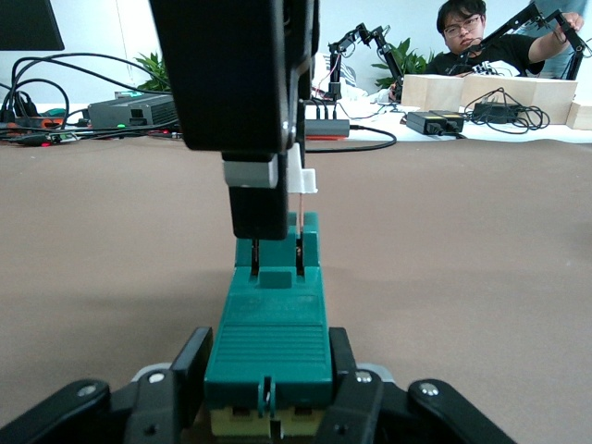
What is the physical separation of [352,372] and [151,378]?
0.213 ft

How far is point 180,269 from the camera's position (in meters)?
0.235

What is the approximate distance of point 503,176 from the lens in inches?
16.52

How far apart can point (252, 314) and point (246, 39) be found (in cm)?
9.9

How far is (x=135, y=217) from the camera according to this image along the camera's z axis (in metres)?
0.312

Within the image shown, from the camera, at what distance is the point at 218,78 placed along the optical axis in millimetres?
98

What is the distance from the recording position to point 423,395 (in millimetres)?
104

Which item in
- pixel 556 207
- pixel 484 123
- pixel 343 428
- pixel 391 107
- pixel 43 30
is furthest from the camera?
pixel 391 107

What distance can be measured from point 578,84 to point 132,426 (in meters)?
1.046

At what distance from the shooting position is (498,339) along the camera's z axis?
0.575 feet

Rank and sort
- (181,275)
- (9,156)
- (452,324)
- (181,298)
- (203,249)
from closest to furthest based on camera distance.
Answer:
(452,324), (181,298), (181,275), (203,249), (9,156)

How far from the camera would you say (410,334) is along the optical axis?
7.01 inches

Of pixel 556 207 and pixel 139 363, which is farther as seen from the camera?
pixel 556 207

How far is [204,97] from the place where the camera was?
0.101 metres

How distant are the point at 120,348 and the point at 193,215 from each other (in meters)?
0.163

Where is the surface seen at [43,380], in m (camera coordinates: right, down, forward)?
(-0.110, 0.067, 0.153)

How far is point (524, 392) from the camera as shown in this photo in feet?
0.480

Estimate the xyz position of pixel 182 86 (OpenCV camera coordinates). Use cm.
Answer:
(-3.2, -3.9, 10.0)

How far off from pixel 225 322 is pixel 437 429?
0.082 metres

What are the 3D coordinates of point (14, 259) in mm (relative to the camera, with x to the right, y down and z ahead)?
(-198, 23, 247)

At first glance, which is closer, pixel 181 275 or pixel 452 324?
pixel 452 324

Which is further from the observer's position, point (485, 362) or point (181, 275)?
point (181, 275)
